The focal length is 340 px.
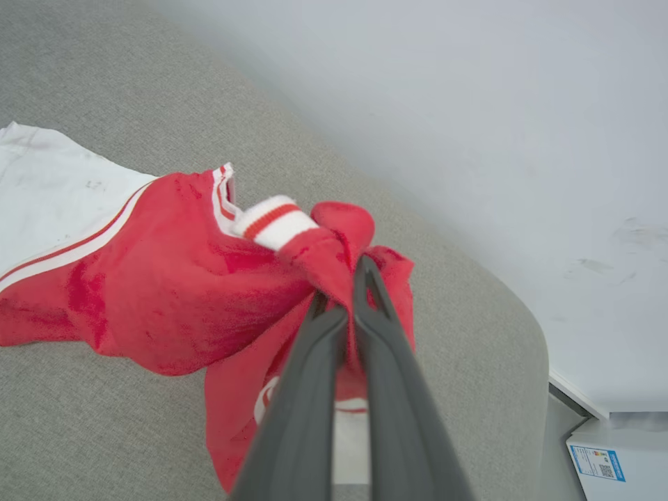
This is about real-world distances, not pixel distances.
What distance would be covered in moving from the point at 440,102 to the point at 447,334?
31.5cm

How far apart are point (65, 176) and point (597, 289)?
2.474ft

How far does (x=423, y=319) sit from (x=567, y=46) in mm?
343

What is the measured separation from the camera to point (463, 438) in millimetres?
340

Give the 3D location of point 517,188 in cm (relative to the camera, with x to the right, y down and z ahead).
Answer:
(28.1, -9.5, 50.9)

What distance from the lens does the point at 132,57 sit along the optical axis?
34.3cm

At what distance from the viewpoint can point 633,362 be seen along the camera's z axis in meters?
0.663

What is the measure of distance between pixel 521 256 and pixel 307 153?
439 mm

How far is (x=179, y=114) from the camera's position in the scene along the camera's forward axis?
33.7cm

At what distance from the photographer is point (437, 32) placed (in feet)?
1.330

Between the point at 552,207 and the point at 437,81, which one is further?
the point at 552,207

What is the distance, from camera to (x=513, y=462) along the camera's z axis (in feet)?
1.190

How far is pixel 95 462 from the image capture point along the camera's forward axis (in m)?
0.219

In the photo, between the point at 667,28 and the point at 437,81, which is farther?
the point at 437,81

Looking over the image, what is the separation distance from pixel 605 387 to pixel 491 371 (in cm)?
61.6

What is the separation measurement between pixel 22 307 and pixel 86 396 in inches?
2.85

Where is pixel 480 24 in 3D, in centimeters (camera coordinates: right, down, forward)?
(17.0, -26.3, 37.9)

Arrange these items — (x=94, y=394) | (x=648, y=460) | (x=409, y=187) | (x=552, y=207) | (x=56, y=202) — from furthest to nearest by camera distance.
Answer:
(x=648, y=460), (x=409, y=187), (x=552, y=207), (x=56, y=202), (x=94, y=394)

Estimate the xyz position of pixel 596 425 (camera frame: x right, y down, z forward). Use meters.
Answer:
(0.674, 0.450, 0.829)

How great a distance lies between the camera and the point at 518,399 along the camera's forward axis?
39.7 centimetres

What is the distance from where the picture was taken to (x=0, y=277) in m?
0.229

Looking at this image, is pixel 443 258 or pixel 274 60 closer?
pixel 443 258

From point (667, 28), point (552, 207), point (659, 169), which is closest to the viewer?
point (667, 28)
